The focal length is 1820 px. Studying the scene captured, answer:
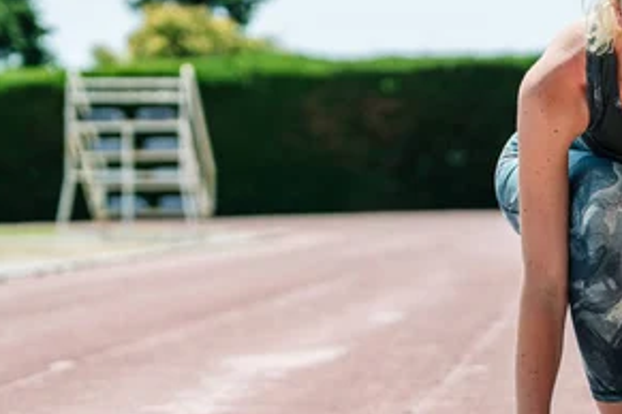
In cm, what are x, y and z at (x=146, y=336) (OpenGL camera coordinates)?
(-102, -81, -1132)

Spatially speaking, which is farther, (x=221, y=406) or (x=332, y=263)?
(x=332, y=263)

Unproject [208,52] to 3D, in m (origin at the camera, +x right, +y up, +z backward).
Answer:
(-4.02, 6.07, -71.77)

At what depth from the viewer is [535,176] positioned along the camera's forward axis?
456cm

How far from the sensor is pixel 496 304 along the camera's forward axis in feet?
43.1

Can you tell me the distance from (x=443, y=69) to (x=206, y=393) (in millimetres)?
31673

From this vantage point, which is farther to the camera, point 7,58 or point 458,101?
point 7,58

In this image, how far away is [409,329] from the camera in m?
11.2

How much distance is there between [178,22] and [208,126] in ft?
110

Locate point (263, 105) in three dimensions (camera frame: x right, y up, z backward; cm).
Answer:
(-100, 217, -3910)

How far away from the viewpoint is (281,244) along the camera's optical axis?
25345 mm

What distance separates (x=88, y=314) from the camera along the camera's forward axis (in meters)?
13.2

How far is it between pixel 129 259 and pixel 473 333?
420 inches

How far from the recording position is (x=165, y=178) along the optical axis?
2700cm

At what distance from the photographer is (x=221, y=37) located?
73.0 metres

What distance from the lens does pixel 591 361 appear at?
4.77 m

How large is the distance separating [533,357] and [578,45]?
2.61 feet

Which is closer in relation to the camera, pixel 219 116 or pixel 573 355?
pixel 573 355

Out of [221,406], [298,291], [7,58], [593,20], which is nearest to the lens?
[593,20]

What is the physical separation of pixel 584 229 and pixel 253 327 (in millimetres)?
7218

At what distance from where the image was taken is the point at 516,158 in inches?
204

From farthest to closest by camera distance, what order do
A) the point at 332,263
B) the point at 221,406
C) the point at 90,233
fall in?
the point at 90,233
the point at 332,263
the point at 221,406

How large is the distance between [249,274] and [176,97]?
378 inches
